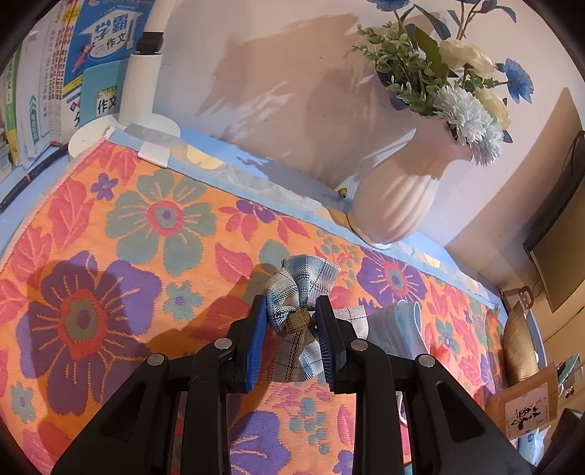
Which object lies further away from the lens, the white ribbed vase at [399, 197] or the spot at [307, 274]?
The white ribbed vase.
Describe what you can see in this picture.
Two black ribbed gripper fingers are at a pale blue-and-white soft item over an orange floral tablecloth, with a pale vase of blue and white flowers standing near the wall behind.
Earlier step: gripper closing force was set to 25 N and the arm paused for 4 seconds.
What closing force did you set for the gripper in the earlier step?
The gripper closing force was set to 25 N.
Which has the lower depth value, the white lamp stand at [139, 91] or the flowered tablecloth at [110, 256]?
The flowered tablecloth.
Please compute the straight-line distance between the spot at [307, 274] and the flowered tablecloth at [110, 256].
~14 cm.
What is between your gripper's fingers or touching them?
A pale blue-and-white soft item
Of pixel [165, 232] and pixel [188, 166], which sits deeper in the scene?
Pixel [188, 166].
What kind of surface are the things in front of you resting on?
A table with an orange floral cloth
